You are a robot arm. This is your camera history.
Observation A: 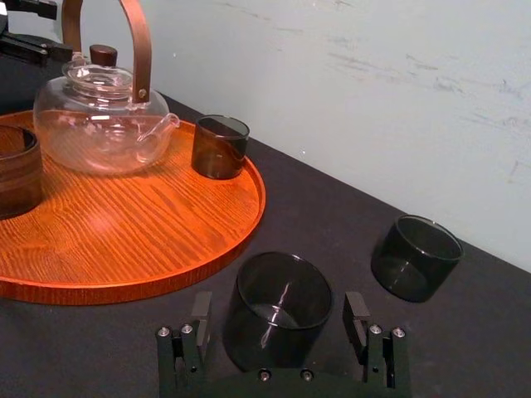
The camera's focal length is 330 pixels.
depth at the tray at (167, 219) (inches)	13.0
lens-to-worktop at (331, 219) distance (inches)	16.3
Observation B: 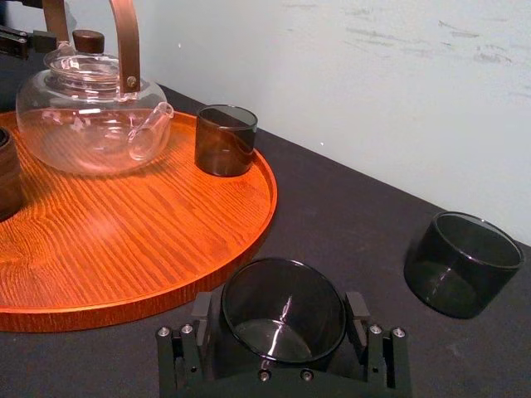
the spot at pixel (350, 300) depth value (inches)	6.7
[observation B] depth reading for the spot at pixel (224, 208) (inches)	12.6
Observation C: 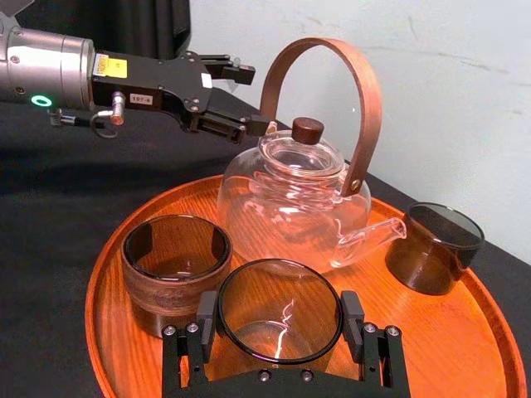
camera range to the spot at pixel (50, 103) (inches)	10.2
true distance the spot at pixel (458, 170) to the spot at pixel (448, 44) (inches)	6.2
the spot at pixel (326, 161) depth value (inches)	10.9
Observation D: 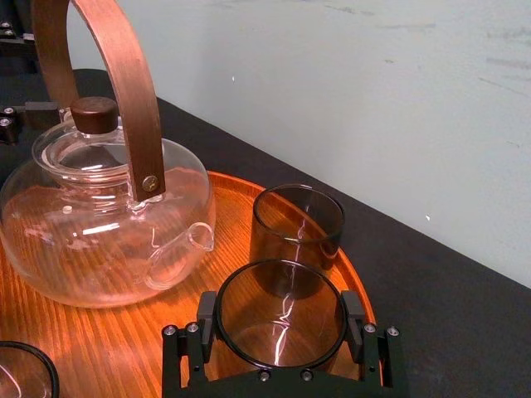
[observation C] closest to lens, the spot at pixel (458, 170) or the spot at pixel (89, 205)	spot at pixel (89, 205)
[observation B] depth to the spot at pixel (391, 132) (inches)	16.7
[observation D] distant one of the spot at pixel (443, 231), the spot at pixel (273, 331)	spot at pixel (443, 231)
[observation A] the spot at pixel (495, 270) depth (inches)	16.1
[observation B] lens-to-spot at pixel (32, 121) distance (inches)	11.5
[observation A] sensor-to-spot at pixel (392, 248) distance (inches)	12.6
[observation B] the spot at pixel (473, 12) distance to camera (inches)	13.1
